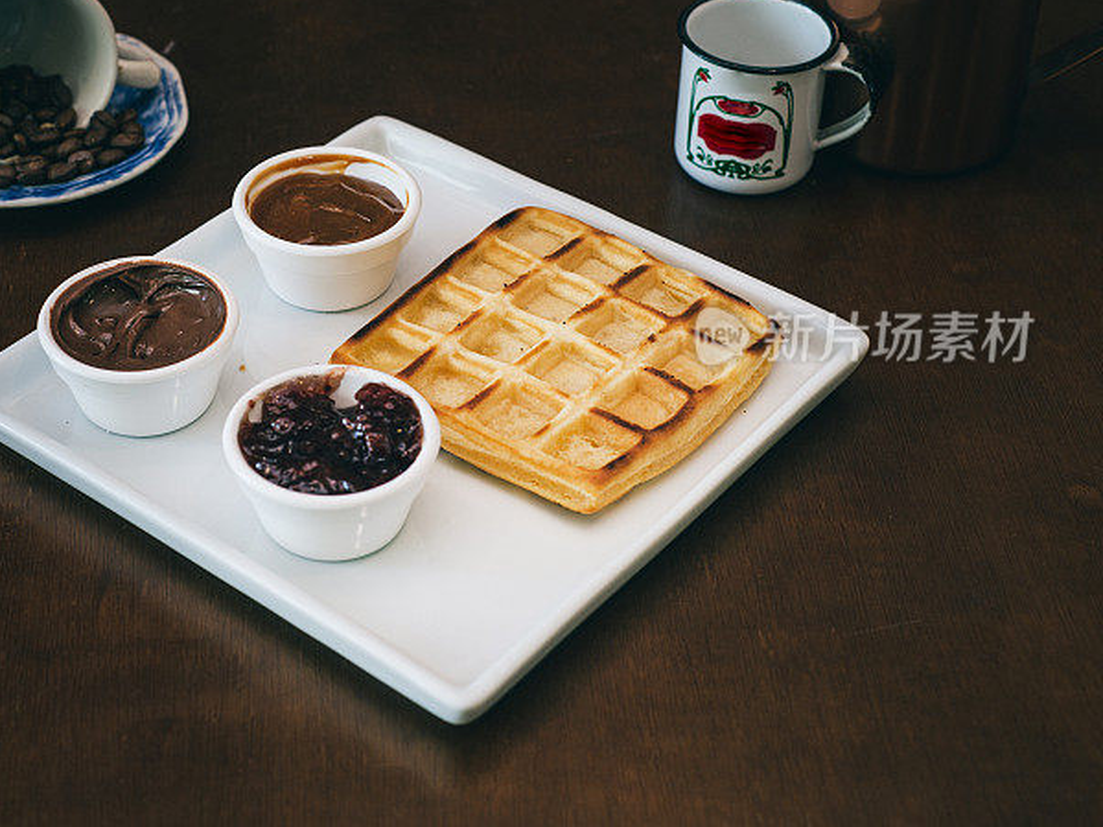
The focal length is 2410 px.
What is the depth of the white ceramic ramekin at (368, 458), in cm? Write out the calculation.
Endpoints: (223, 452), (438, 452)
True span ≈ 6.9 cm
Span in pixels = 438 - 223 = 215 px
Distance = focal length · true span / span in pixels = 2410 · 6.9 / 215 = 77.3 cm
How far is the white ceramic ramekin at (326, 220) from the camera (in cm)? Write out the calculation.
Endpoints: (232, 208), (420, 208)
True span ≈ 6.9 cm
Span in pixels = 420 - 232 = 188 px
Distance = focal length · true span / span in pixels = 2410 · 6.9 / 188 = 88.5 cm
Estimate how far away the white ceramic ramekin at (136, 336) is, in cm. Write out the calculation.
Endpoints: (35, 333), (236, 331)
True span ≈ 6.8 cm
Span in pixels = √((236 - 35)² + (333 - 331)²) = 201 px
Distance = focal length · true span / span in pixels = 2410 · 6.8 / 201 = 81.5 cm
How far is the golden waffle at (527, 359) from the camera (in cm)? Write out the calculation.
Endpoints: (448, 258), (695, 452)
True span ≈ 11.0 cm
Span in pixels = √((695 - 448)² + (452 - 258)²) = 314 px
Distance = focal length · true span / span in pixels = 2410 · 11.0 / 314 = 84.4 cm
